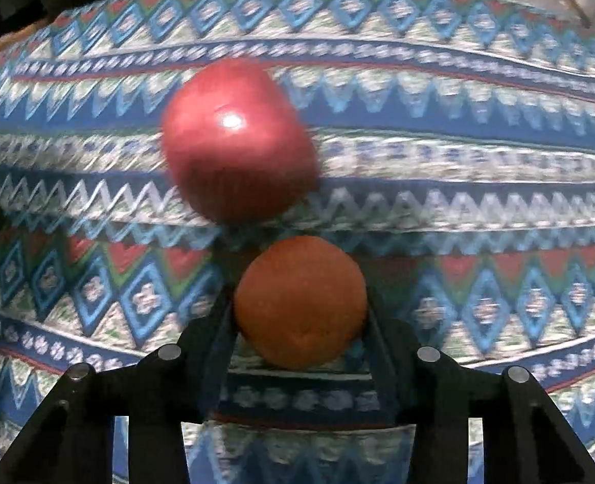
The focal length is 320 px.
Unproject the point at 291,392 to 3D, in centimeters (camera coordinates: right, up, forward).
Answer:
(-0.3, -7.0, 13.6)

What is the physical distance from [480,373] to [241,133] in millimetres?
107

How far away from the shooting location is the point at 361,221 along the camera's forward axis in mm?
160

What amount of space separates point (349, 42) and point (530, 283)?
0.624ft

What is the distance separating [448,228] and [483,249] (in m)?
0.024

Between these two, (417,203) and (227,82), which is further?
(417,203)

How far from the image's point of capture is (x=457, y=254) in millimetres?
152

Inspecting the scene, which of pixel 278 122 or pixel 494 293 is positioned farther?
pixel 494 293

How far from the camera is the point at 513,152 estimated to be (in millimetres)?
162

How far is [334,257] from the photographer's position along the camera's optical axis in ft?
0.332

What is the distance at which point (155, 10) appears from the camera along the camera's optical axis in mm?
184

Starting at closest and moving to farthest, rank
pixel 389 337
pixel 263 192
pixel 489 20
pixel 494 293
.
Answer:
pixel 389 337 < pixel 263 192 < pixel 494 293 < pixel 489 20

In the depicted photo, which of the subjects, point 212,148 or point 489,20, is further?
point 489,20

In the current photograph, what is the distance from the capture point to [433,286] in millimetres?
149

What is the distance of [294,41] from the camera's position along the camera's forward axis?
0.182m

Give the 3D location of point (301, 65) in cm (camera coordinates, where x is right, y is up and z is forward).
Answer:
(0.2, 11.3, 18.0)

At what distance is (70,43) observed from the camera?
0.601 feet

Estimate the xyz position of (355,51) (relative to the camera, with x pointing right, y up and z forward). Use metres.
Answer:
(0.039, 0.125, 0.179)

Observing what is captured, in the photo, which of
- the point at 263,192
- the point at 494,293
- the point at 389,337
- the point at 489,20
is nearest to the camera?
the point at 389,337

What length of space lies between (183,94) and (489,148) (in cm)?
17.5

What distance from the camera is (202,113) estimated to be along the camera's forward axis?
0.102m

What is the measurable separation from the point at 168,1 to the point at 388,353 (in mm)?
277

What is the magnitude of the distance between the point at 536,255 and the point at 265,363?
16.2cm
